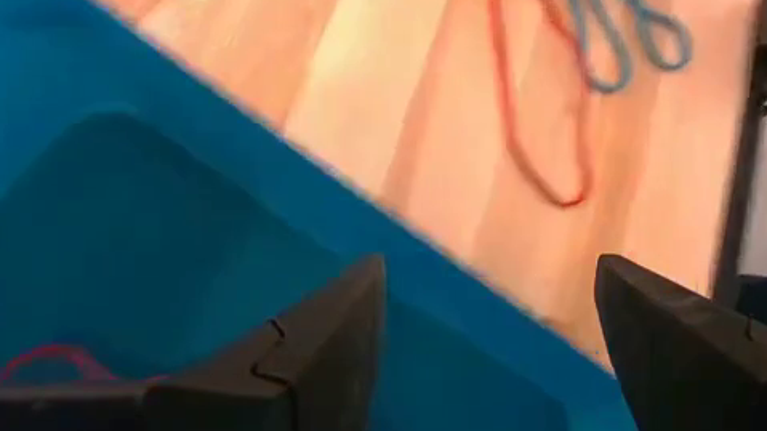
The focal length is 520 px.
Robot, how far forward along the tool axis is the shallow teal-blue plastic bin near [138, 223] from your fingertips in centimetres?
=> Still 6.2 cm.
Estimate the left/right move needed to align the gripper with the shallow teal-blue plastic bin. Report lengths in centimetres.
=> 11.4 cm to the left, approximately.
